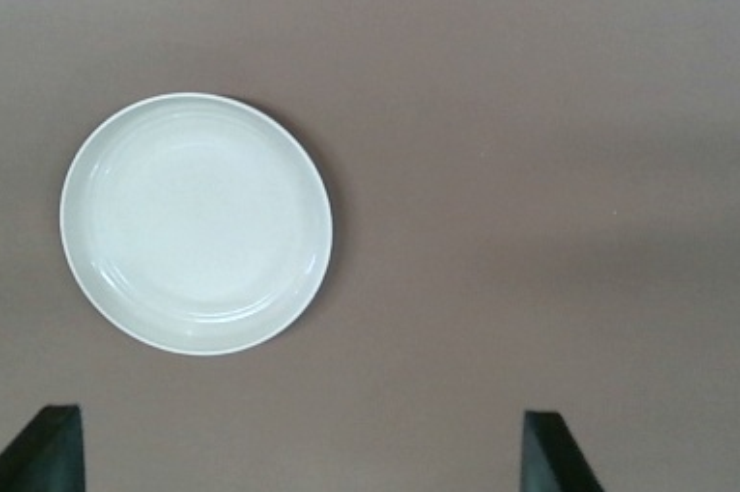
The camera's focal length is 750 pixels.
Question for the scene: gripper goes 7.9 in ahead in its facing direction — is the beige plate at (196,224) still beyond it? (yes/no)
yes
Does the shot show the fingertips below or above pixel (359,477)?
above
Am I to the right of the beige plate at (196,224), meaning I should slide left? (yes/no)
yes
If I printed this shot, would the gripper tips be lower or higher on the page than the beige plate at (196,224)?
lower
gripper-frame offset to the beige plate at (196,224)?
4.2 in left / 1.5 in down / 15.6 in forward
